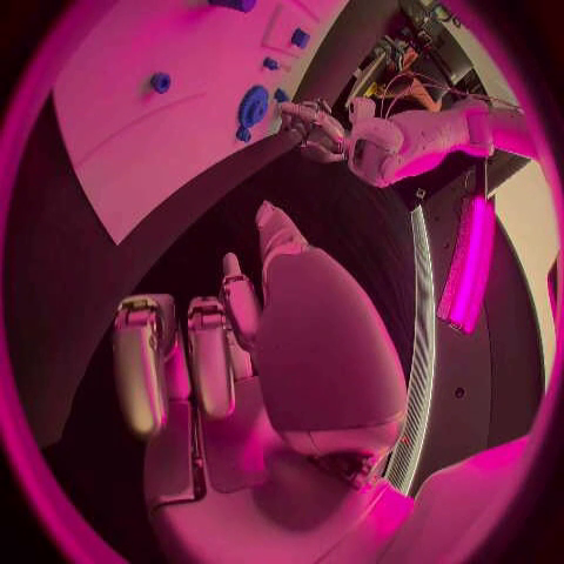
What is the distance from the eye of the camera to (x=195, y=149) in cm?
17.1

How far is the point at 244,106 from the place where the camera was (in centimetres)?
17.3

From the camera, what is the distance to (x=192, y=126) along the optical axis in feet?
0.449

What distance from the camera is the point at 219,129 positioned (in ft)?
0.591

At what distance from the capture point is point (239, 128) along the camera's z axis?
0.212 metres

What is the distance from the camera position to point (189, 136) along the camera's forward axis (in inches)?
5.75

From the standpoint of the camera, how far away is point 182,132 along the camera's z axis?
13.2 centimetres

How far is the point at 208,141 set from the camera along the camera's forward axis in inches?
7.09

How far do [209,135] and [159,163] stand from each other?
0.262 feet

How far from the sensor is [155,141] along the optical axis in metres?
0.108

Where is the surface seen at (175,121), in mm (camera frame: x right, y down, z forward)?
(-106, -134, 113)

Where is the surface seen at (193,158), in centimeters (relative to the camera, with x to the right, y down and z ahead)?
(-11.7, -13.8, 17.8)

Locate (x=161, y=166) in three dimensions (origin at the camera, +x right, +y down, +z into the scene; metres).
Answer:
(-0.136, -0.108, 0.138)
